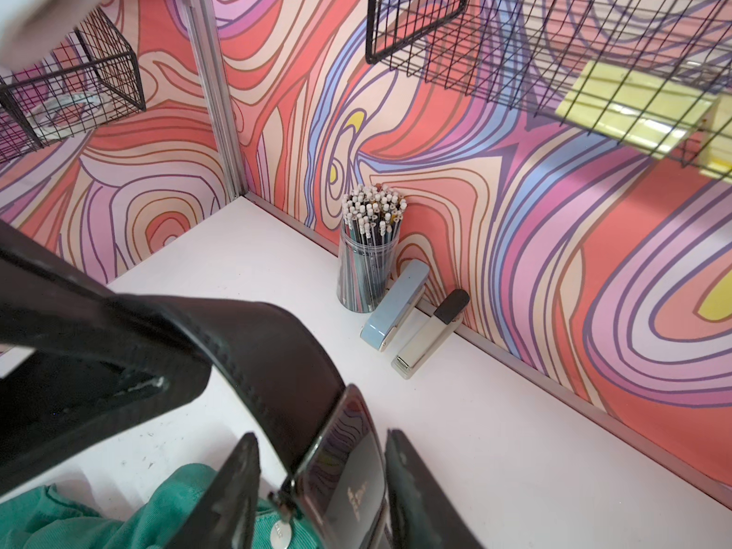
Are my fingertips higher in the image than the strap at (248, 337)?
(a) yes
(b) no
b
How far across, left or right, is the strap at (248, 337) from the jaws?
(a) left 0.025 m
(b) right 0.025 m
a
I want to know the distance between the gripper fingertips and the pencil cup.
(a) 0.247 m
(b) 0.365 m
b
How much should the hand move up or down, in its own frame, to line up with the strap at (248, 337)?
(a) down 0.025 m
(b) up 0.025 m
b
